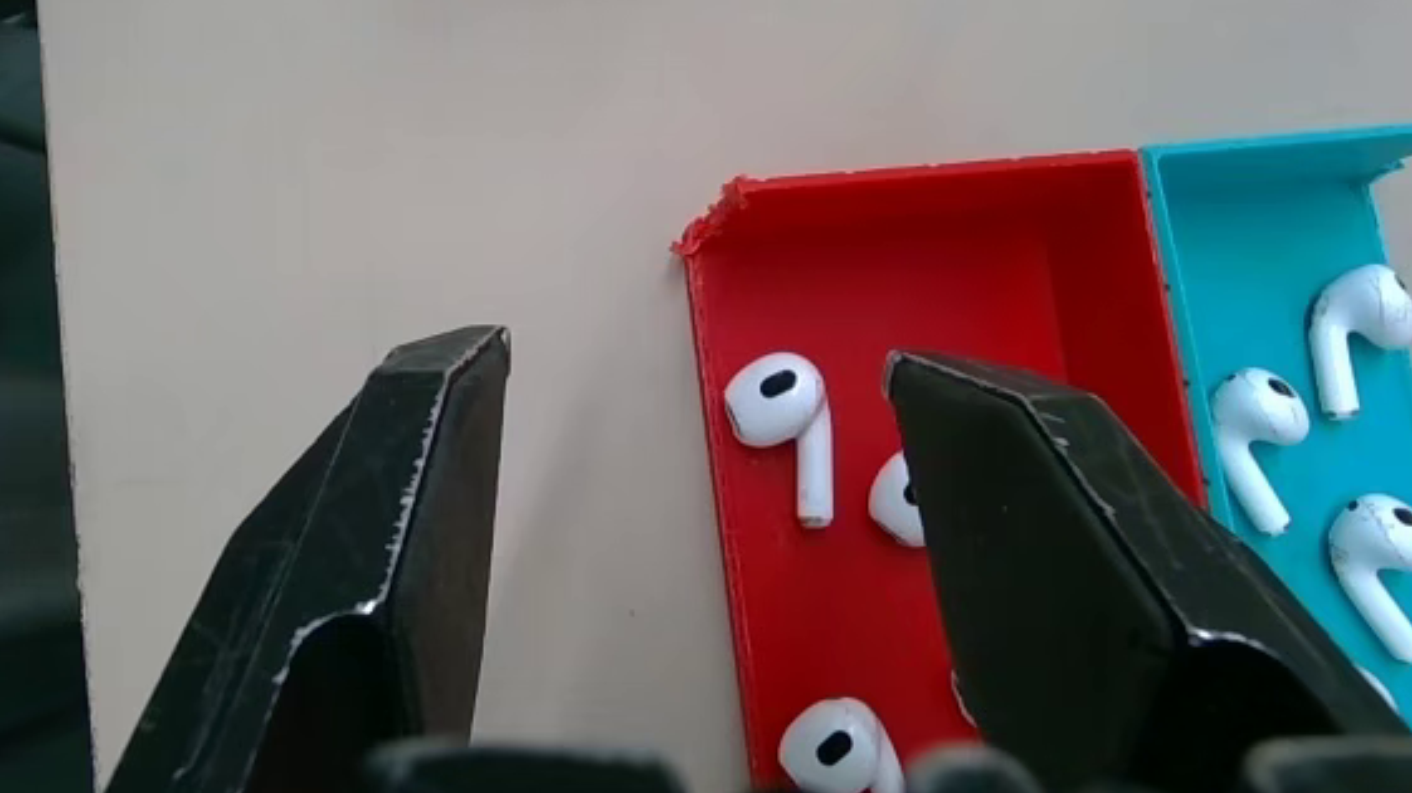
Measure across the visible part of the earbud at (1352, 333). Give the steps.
Actual size ≈ 2.3 cm
Opposite edges: (1316, 382), (1395, 278)
Apparent size = √((1395 − 1316)² + (382 − 278)²) = 131 px
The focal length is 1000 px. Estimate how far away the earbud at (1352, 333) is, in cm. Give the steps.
Distance from the camera = focal length × actual size / apparent size = 1000 × 2.3 / 131 = 17.6 cm
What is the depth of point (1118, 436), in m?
0.074
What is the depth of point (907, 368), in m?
0.104
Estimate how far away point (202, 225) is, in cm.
16.3
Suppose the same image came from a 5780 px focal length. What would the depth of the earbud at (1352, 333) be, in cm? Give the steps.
Distance from the camera = focal length × actual size / apparent size = 5780 × 2.3 / 131 = 101.5 cm
